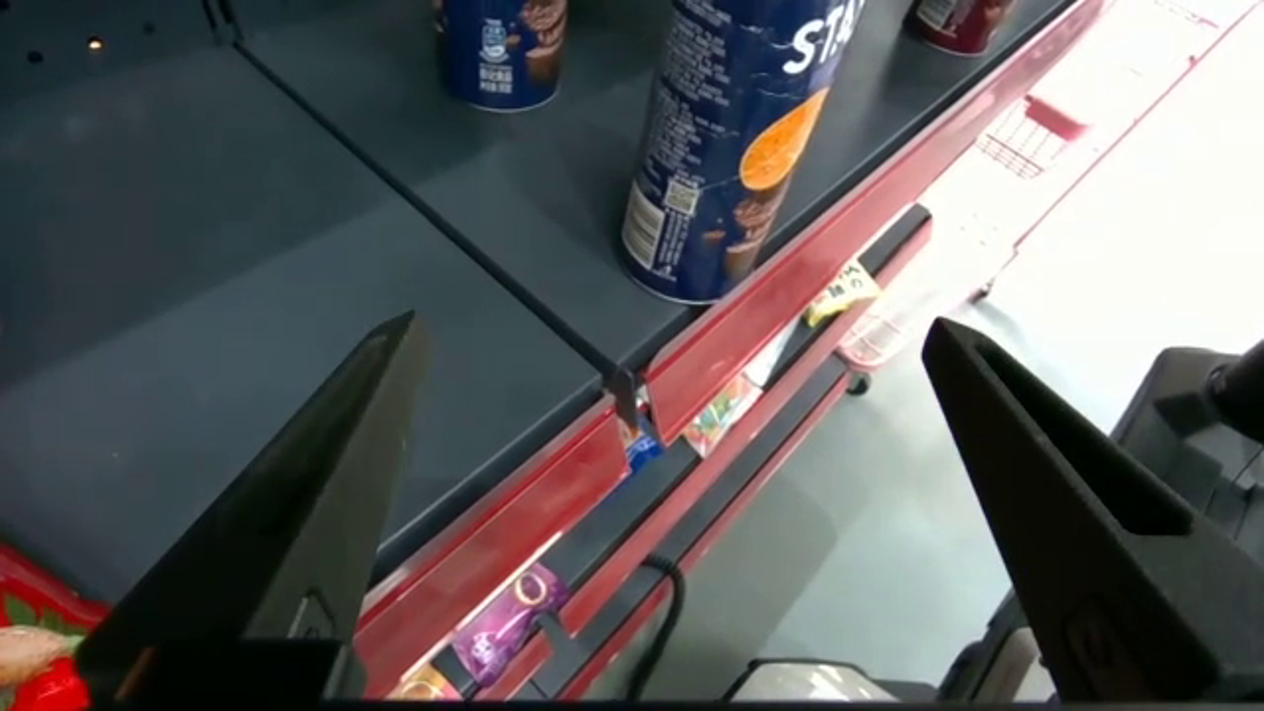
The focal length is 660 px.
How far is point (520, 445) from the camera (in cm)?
24.3
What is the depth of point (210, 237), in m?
0.277
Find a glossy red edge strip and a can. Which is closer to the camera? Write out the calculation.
Glossy red edge strip: at (700, 362), depth ≈ 30.0 cm
Can: at (753, 52), depth ≈ 20.9 cm
Compare the depths: 20.9 < 30.0
Closer: can
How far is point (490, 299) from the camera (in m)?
0.281
